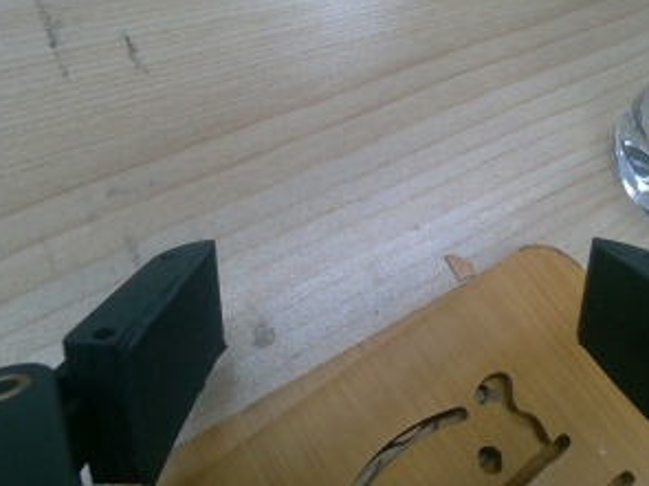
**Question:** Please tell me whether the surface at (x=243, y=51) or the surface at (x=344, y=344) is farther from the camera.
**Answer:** That would be the surface at (x=243, y=51).

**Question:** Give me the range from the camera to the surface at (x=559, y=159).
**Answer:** It's 15.7 cm away.

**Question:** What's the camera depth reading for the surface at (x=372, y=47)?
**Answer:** Its depth is about 16.8 cm.

